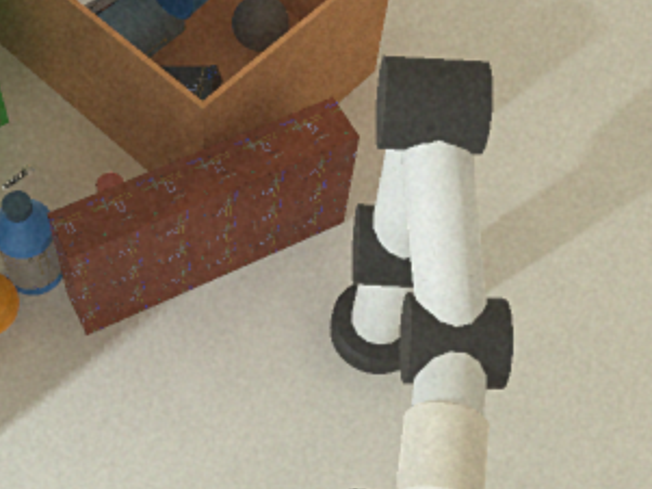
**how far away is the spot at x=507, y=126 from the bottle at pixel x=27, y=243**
60 centimeters or so.

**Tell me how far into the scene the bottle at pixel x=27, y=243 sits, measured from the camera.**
I'd estimate 115 centimeters.

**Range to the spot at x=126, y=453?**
Its depth is about 117 centimeters.

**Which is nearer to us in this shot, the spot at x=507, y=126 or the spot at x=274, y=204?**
The spot at x=274, y=204 is closer.

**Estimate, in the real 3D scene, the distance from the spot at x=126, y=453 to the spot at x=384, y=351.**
Approximately 28 centimeters.

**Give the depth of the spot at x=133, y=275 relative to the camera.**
Close to 117 centimeters.

